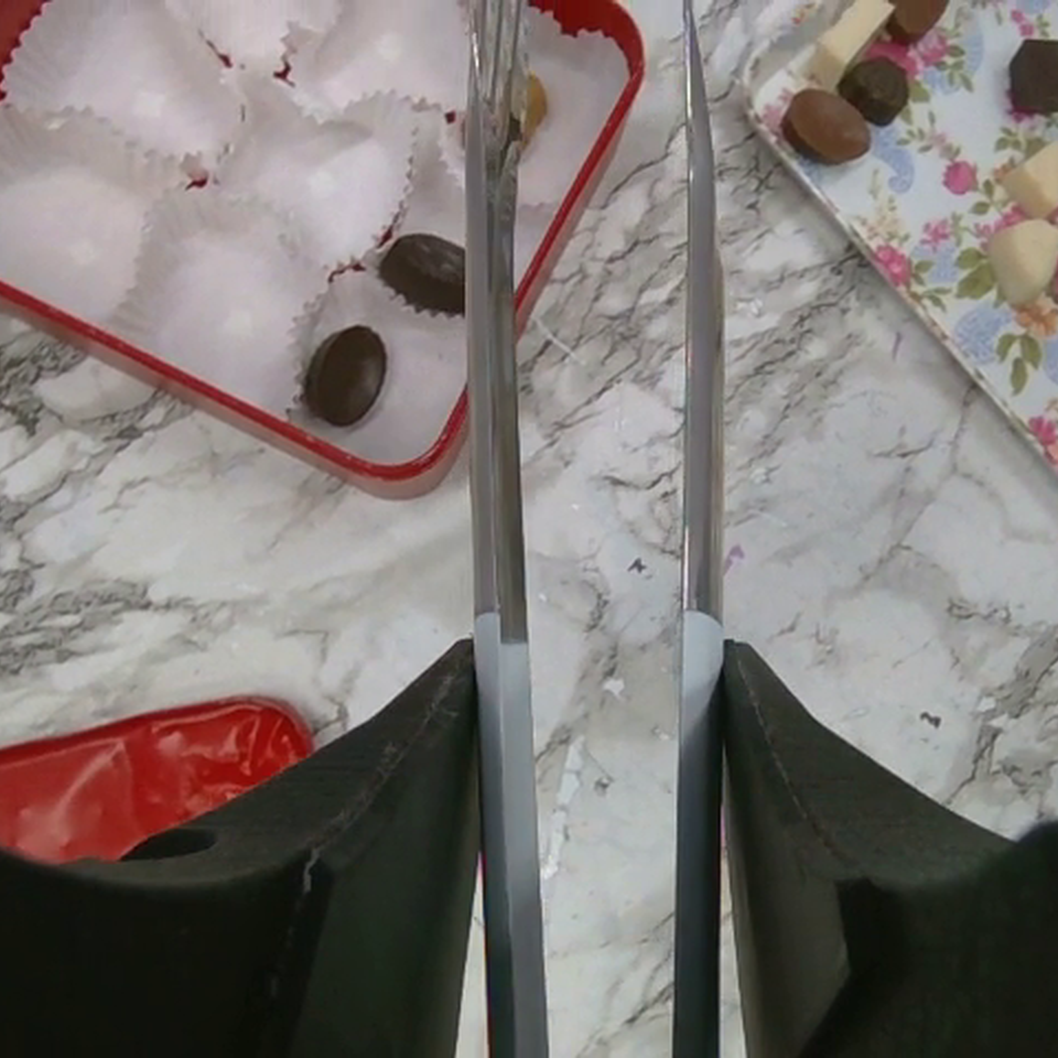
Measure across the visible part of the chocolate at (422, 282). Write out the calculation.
Real span ≈ 2.6 cm
Edges: (422, 234), (422, 309)
Span in pixels = 309 − 234 = 75 px
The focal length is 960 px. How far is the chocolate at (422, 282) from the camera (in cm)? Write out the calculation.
Distance = focal length × real span ÷ span in pixels = 960 × 2.6 ÷ 75 = 33.3 cm
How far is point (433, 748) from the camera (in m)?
0.10
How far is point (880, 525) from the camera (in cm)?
39.2
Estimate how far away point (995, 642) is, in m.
0.40
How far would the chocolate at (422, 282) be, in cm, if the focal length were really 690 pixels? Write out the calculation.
Distance = focal length × real span ÷ span in pixels = 690 × 2.6 ÷ 75 = 23.9 cm
